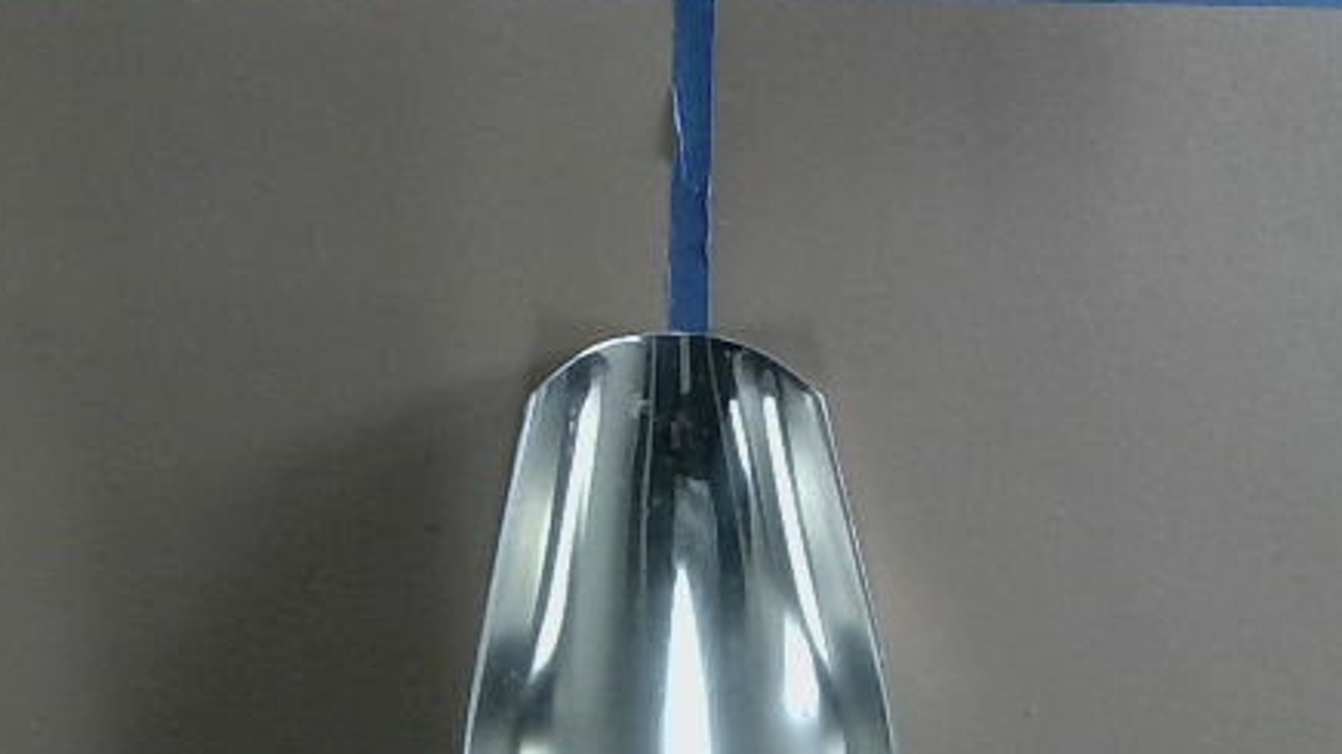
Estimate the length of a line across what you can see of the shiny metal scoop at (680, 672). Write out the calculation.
Actual span ≈ 9.2 cm
Edges: (478, 672), (881, 672)
Apparent span = 881 − 478 = 403 px
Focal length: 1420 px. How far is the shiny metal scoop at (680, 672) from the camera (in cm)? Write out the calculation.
Distance from the camera = focal length × actual span ÷ apparent span = 1420 × 9.2 ÷ 403 = 32.4 cm
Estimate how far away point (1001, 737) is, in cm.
35.9
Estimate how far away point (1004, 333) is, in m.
0.355
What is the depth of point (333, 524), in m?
0.348
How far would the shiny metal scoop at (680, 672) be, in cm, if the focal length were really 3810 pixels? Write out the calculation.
Distance from the camera = focal length × actual span ÷ apparent span = 3810 × 9.2 ÷ 403 = 87.0 cm
